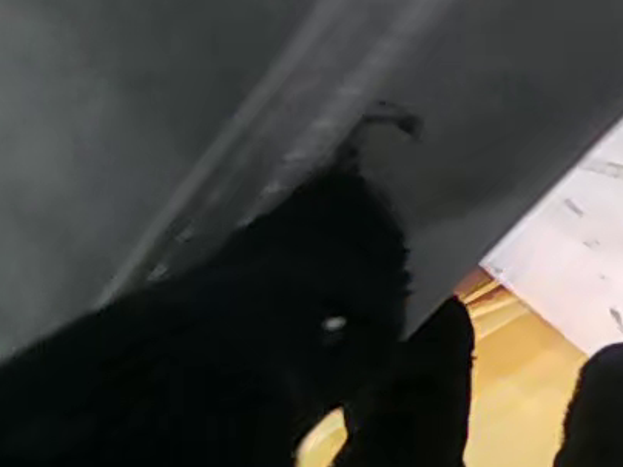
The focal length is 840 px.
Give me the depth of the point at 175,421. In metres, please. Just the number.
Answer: 0.069
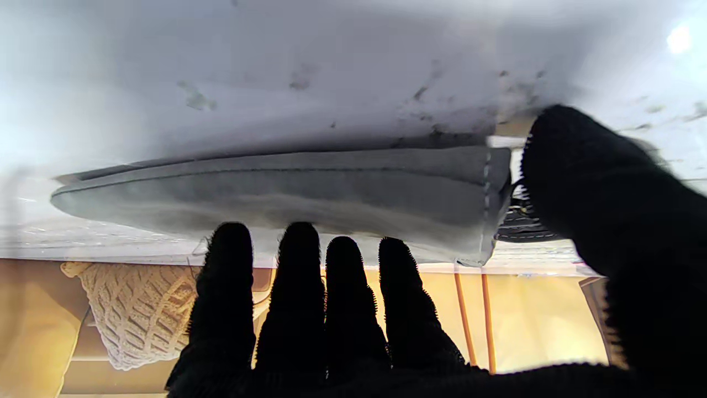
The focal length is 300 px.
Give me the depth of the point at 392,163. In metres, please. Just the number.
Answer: 0.084
